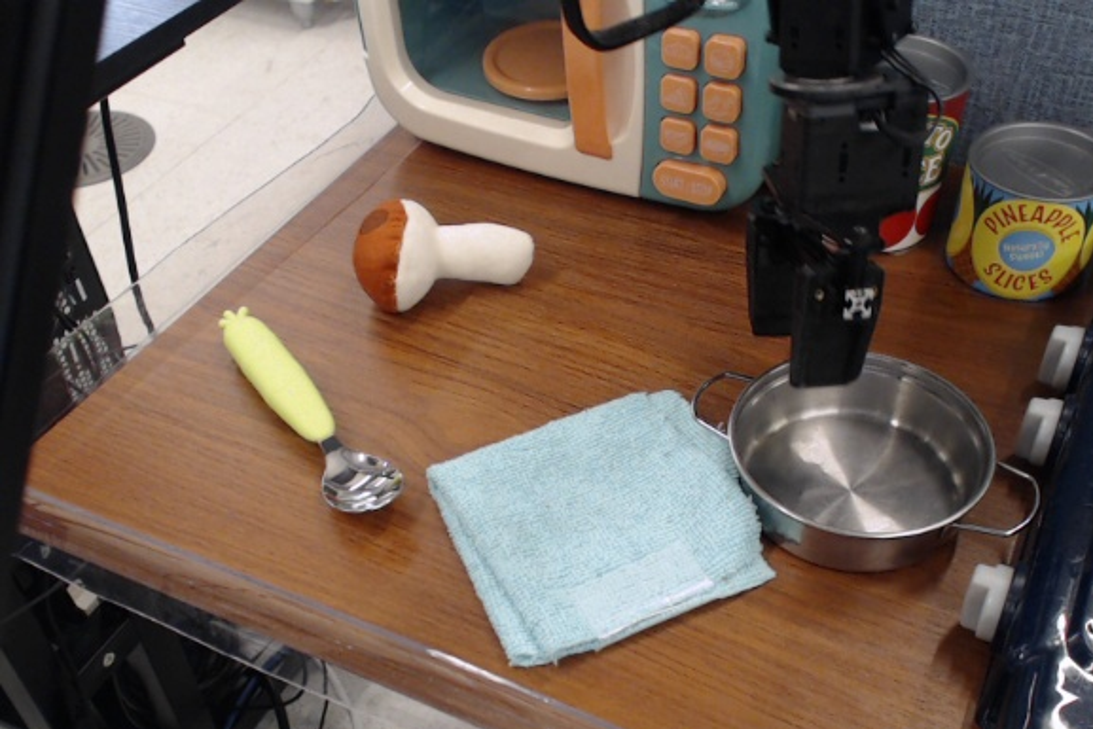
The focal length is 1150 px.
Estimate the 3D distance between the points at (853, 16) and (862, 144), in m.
0.04
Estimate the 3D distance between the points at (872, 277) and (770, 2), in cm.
10.4
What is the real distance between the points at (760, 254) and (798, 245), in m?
0.03
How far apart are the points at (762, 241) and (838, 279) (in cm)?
6.7
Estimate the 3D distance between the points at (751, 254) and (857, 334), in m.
0.07
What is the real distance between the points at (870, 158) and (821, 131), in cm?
2.2
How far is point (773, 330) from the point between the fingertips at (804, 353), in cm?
2.6
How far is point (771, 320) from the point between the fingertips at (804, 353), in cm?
2.7
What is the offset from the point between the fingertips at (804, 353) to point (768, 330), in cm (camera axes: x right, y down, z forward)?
-1.2, -1.2, 2.1
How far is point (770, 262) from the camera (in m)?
0.47
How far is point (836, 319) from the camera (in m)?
0.42
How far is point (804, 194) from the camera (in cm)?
42.0
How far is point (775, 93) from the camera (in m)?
0.41
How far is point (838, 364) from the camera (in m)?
0.44
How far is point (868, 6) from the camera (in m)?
0.40
